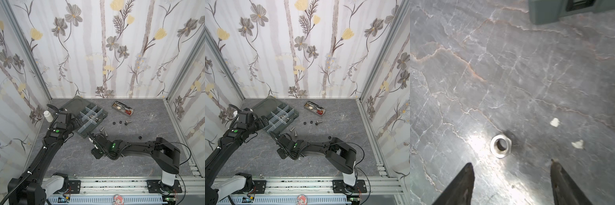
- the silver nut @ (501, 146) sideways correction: 1.0 centimeters left
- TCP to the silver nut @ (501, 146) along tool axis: 4.5 centimeters
